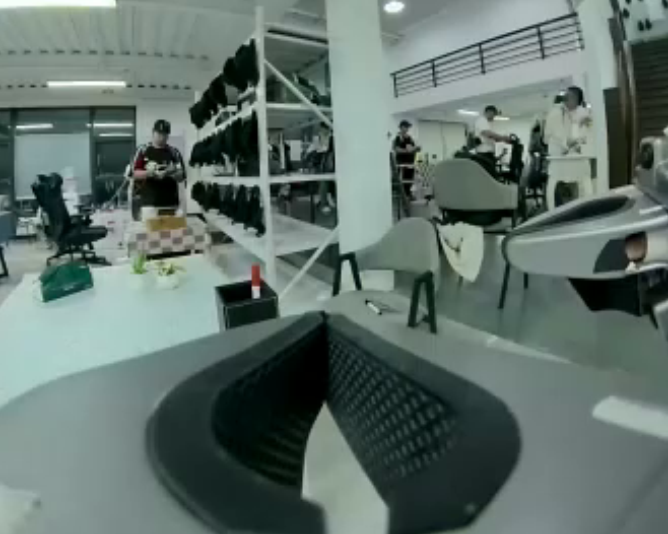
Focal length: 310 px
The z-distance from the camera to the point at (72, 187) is 12.6 feet.
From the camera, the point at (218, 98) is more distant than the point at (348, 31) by 1.7 feet.
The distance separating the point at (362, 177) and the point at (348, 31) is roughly 2.8 feet.
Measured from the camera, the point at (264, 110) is 4.6 feet away.
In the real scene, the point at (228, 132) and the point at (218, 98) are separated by 1.6 feet, point to point.
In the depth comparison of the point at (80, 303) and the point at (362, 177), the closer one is the point at (80, 303).
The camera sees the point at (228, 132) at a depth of 5.4 feet.
